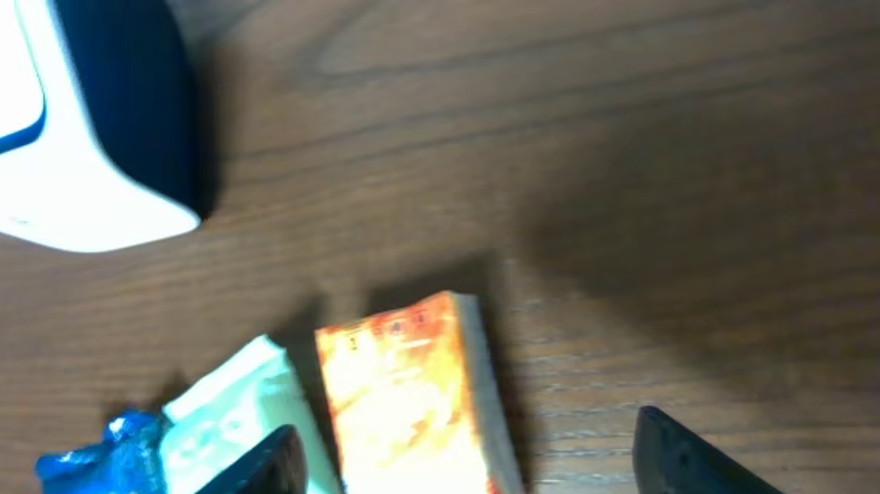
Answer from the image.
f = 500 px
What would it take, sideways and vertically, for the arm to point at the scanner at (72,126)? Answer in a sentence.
Shift it 0.133 m left and 0.047 m up.

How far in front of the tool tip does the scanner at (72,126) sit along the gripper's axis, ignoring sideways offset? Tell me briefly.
Approx. 0.105 m.

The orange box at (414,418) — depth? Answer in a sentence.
It's 0.150 m away.

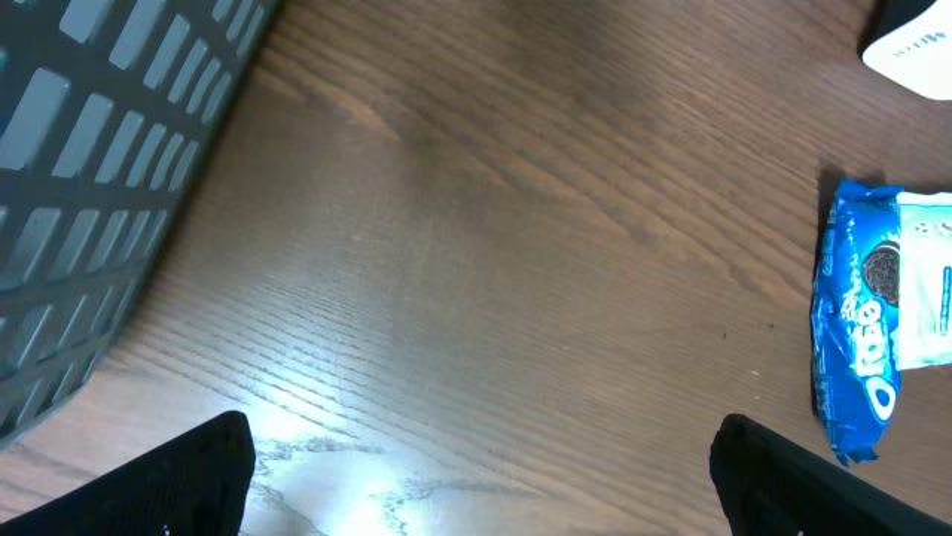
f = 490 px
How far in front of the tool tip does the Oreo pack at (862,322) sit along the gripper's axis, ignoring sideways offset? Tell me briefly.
Approx. 0.215 m.

